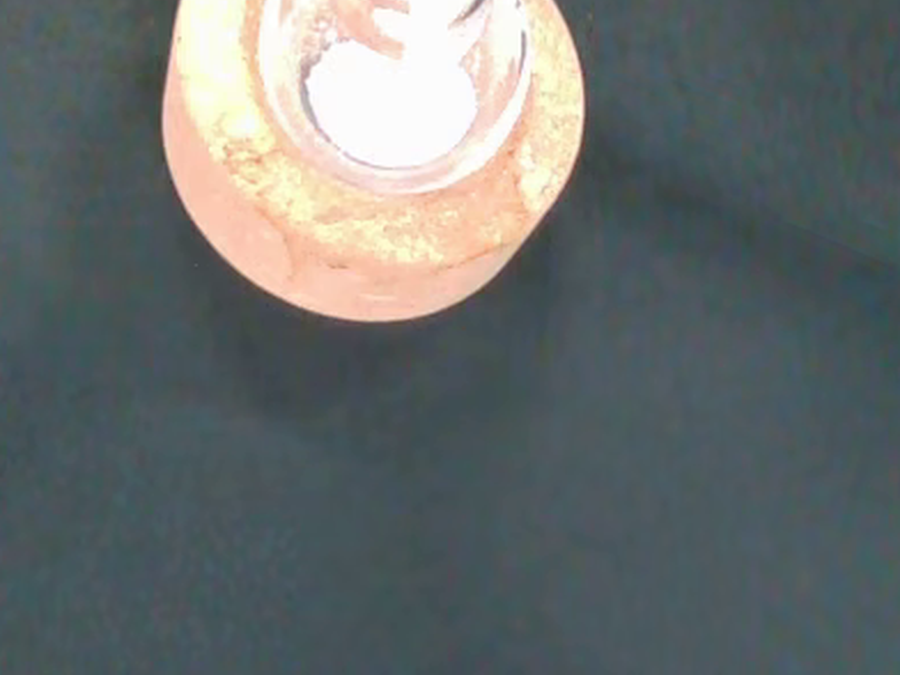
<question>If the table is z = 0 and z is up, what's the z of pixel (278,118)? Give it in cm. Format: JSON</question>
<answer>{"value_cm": 3.0}</answer>
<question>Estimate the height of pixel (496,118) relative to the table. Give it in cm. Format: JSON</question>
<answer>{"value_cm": 3.2}</answer>
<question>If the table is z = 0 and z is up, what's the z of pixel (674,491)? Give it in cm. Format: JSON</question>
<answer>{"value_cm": 0.0}</answer>
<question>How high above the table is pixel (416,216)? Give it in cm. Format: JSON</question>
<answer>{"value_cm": 2.8}</answer>
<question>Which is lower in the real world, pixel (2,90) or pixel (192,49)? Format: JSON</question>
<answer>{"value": "pixel (2,90)"}</answer>
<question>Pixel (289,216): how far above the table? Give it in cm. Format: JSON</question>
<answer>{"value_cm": 2.8}</answer>
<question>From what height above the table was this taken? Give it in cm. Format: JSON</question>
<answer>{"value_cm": 25.7}</answer>
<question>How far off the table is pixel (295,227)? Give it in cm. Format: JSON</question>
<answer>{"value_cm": 2.7}</answer>
